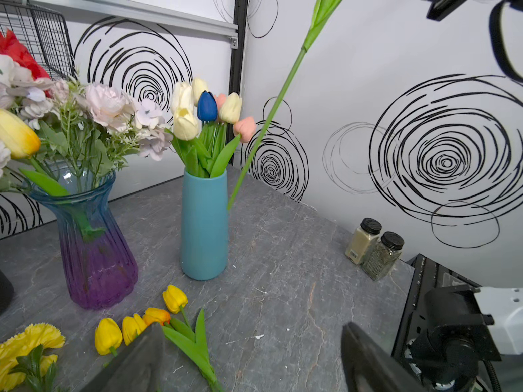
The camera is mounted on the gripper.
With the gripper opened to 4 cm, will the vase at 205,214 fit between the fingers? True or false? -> false
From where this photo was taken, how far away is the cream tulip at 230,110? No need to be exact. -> 35 cm
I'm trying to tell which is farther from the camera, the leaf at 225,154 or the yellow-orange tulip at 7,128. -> the leaf
